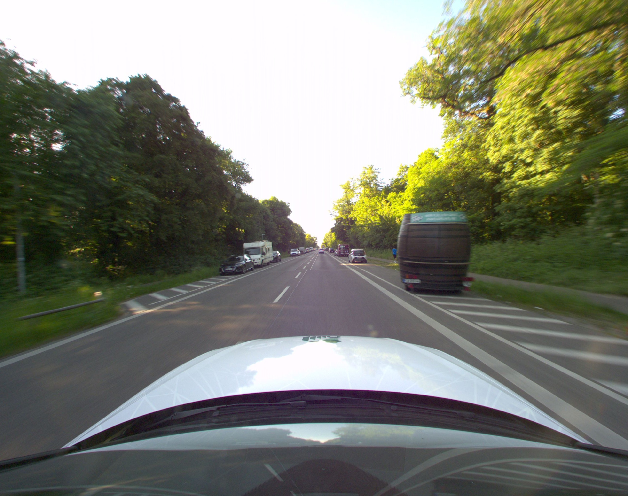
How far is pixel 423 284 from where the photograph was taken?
758cm

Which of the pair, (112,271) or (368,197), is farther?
(368,197)

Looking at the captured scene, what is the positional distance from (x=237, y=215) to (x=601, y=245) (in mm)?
30728

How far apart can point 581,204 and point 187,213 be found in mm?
26840

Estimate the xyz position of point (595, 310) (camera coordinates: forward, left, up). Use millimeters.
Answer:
(5383, -6347, -1449)

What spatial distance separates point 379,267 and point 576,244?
1029cm

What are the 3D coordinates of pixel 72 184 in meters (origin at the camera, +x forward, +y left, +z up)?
(12.22, 12.77, 3.20)

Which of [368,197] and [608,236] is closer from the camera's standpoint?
[608,236]

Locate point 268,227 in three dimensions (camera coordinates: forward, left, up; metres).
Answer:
(61.54, 13.03, 4.90)

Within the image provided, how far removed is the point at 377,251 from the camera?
40214mm

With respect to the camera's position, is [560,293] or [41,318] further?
[560,293]

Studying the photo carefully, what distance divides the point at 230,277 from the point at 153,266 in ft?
26.2

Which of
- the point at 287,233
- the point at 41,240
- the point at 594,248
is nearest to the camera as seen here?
the point at 594,248

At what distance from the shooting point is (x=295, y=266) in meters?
21.9

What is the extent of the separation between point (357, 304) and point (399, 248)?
2.96 m

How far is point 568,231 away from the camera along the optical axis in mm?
13289

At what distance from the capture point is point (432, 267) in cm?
738

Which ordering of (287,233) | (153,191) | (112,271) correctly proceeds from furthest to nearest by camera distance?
1. (287,233)
2. (112,271)
3. (153,191)

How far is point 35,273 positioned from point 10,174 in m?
4.46

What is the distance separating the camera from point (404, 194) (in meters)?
34.4

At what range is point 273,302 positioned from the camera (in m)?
6.75

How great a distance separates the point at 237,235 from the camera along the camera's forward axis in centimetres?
3940

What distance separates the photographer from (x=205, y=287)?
11.0 metres
